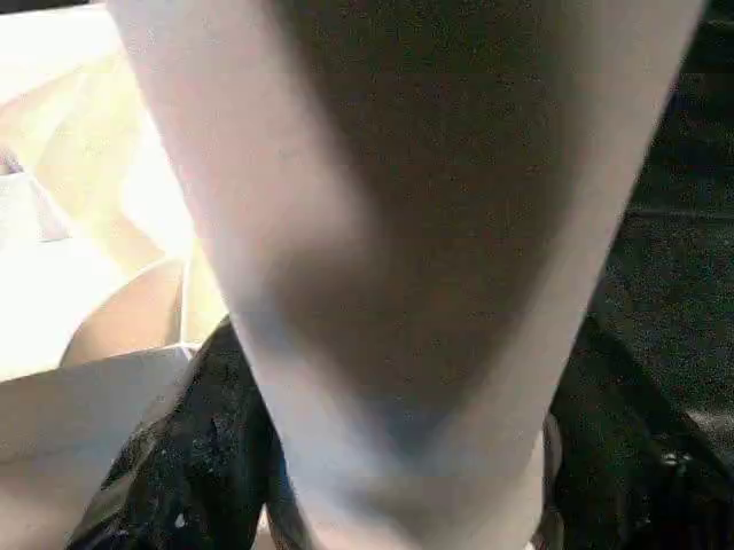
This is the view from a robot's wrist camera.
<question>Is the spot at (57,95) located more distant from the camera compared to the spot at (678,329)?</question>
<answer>yep</answer>
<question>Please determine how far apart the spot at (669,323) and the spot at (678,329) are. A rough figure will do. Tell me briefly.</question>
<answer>The Euclidean distance from the spot at (669,323) to the spot at (678,329) measures 4 millimetres.</answer>
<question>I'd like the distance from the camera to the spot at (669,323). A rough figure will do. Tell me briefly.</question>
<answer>In this image, the depth of the spot at (669,323) is roughly 175 millimetres.</answer>
